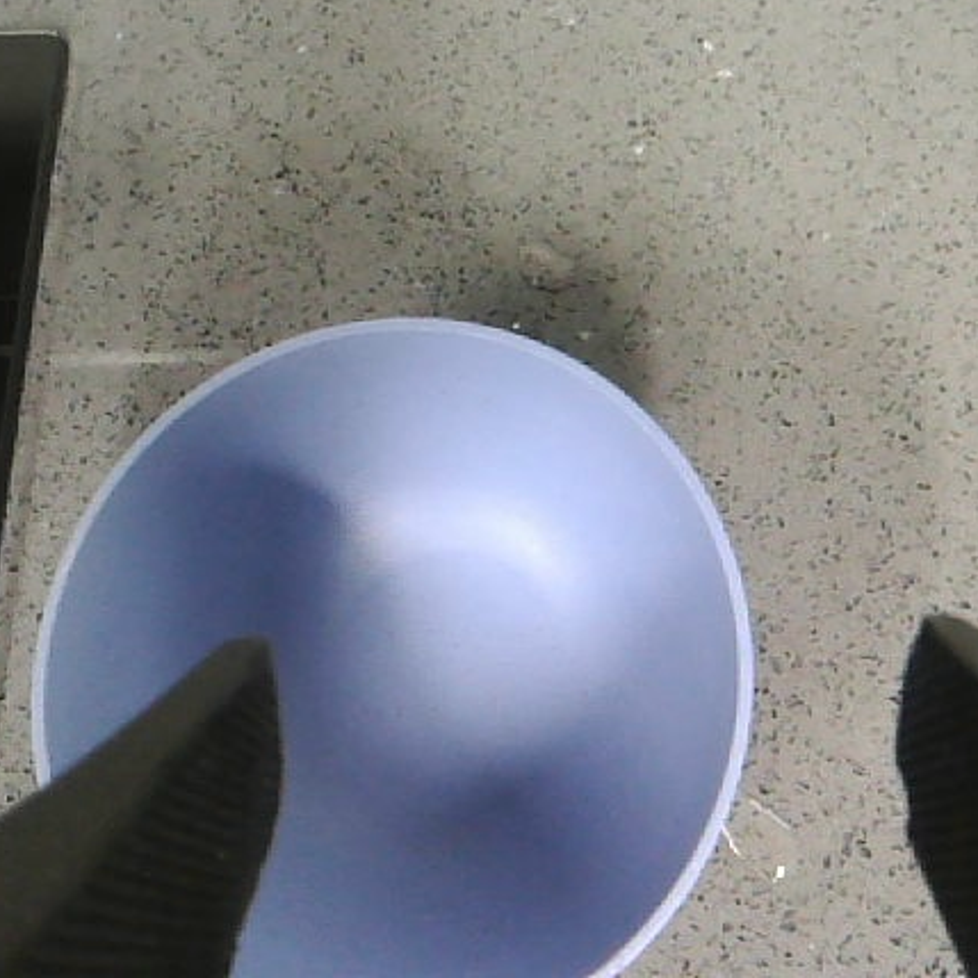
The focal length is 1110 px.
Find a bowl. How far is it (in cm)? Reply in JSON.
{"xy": [479, 557], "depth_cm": 29.9}
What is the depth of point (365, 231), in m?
0.335
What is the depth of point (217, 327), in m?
0.330
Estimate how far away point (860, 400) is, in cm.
31.5
